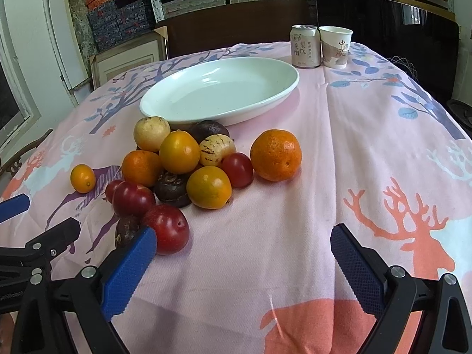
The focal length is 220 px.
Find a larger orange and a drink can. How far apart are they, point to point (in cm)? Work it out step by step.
Larger orange: at (277, 151), depth ≈ 17.9 cm
Drink can: at (304, 37), depth ≈ 36.8 cm
Difference across the image ≈ 26.2 cm
Depth difference = 36.8 − 17.9 = 18.9 cm
Distance = √(difference across the image² + depth difference²) = √(26.2² + 18.9²) = 32.3 cm
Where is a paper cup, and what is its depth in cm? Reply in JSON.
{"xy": [335, 38], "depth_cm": 34.5}
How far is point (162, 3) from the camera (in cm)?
99.3
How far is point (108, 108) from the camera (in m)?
0.427
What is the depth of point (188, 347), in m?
0.101
